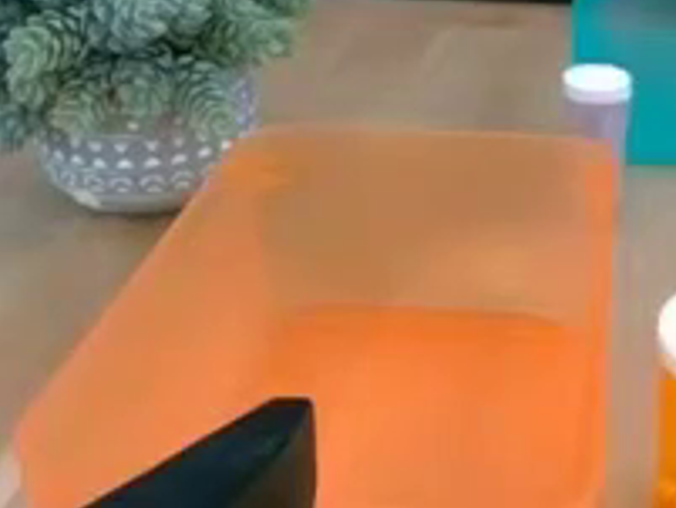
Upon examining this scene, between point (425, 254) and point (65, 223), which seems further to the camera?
point (65, 223)

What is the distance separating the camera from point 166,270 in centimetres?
31.0

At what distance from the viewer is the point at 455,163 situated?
1.220 ft

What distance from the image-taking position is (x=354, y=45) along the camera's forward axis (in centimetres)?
66.6

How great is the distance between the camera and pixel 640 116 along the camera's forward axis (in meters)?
0.48

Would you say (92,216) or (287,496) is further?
(92,216)

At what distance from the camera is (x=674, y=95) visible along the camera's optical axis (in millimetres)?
475

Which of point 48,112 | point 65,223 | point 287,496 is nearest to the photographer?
point 287,496

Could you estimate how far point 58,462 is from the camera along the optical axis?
0.25 m

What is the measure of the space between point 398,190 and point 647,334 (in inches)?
3.99

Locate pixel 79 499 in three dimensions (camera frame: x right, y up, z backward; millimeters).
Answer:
(-57, -56, -256)

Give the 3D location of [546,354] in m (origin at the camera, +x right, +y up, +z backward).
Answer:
(0.072, -0.035, -0.369)

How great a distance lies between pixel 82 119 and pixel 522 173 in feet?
0.54

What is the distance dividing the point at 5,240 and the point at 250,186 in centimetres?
14.4

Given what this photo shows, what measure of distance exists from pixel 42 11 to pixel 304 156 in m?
0.12

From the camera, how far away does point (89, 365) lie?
26.5cm

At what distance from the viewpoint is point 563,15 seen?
2.310 feet
